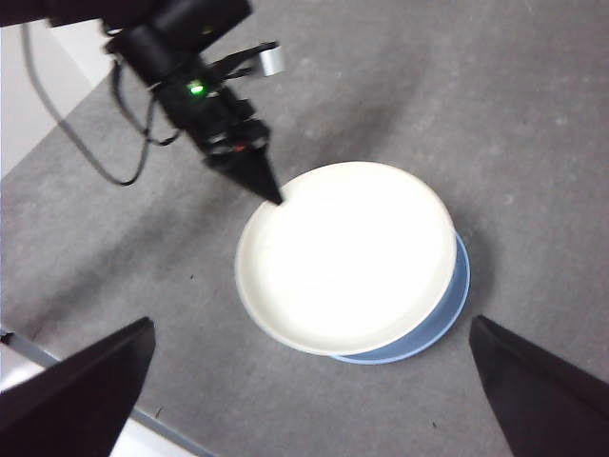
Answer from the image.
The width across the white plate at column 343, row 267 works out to 8 in.
